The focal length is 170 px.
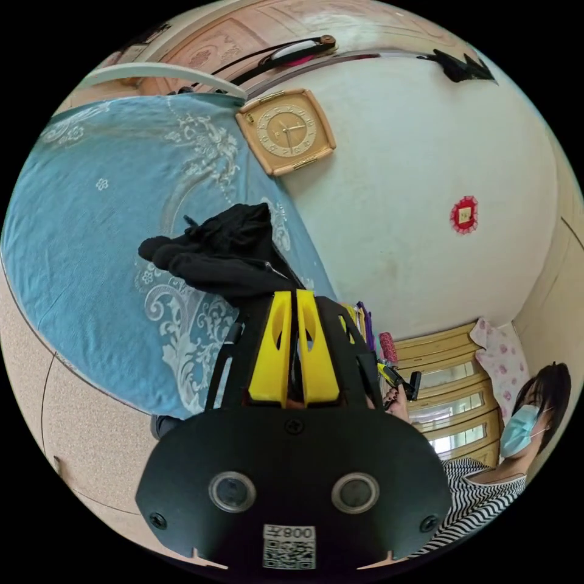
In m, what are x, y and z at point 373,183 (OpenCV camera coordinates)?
(0.522, -0.741, 0.910)

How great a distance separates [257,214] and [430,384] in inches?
108.60

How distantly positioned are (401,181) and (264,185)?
0.89m

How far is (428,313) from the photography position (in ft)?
5.76

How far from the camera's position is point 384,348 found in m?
1.75

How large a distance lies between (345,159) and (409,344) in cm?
236.1

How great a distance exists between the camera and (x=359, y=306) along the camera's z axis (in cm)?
149.7

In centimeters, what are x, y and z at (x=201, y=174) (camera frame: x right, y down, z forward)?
(-28.3, -37.3, 39.8)

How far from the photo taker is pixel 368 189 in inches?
37.27

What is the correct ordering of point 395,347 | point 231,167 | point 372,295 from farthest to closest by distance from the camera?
point 395,347
point 372,295
point 231,167

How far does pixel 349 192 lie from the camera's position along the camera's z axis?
0.99 m

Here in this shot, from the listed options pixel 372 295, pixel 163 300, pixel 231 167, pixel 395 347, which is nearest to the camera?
pixel 163 300

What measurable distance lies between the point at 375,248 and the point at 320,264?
47.7 centimetres

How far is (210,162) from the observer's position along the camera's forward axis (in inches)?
16.99

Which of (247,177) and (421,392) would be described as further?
(421,392)

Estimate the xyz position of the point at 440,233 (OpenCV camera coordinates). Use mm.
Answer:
(1194, -509, 1023)

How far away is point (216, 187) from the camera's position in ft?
1.50

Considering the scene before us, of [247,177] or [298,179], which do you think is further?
[298,179]

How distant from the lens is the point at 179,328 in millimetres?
301

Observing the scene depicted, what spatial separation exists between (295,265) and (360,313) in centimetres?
84.6

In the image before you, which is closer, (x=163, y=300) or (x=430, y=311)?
(x=163, y=300)

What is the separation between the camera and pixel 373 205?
1.02 metres

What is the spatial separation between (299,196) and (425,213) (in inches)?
37.38
